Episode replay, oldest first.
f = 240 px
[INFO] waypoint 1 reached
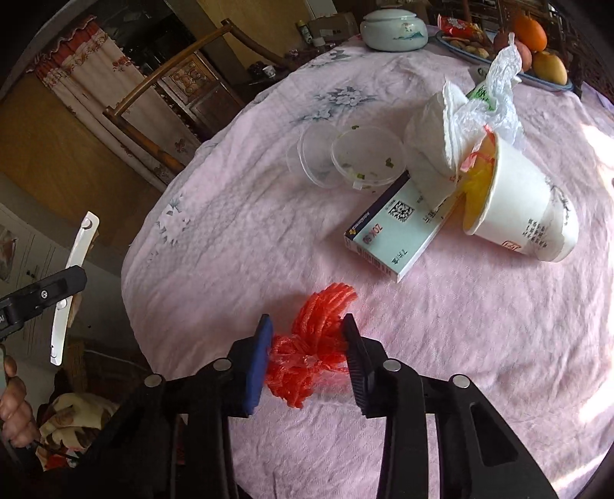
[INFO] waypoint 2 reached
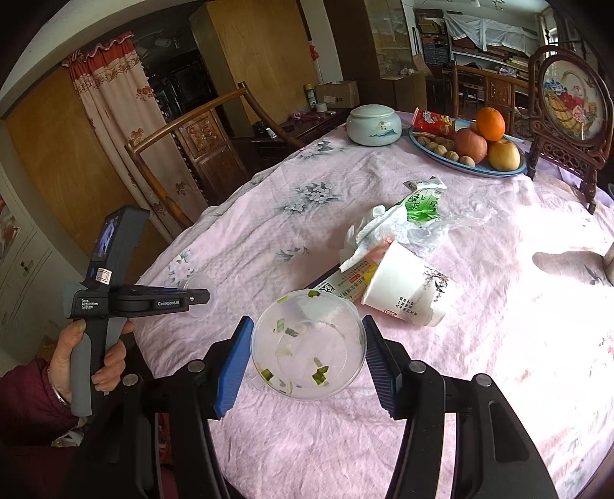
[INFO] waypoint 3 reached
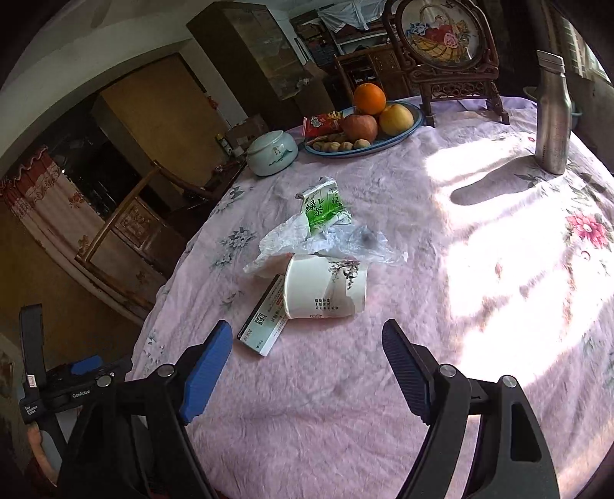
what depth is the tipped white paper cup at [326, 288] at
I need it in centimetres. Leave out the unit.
23.7

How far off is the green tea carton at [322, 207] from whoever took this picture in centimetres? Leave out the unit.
36.2

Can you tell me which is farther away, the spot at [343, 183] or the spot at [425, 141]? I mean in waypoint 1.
spot at [343, 183]

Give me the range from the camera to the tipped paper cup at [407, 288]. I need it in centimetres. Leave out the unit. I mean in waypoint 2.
21.1

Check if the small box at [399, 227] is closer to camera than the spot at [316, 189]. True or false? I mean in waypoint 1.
true

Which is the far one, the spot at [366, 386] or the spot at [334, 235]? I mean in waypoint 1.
spot at [334, 235]

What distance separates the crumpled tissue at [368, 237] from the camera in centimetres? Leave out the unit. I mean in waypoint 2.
24.8

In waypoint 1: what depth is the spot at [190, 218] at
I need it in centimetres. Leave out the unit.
25.2

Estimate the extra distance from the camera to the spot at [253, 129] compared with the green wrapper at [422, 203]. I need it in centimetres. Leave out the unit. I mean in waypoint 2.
144.1

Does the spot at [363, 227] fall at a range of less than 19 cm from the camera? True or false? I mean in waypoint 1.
true

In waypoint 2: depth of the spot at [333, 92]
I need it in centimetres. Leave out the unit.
182.1

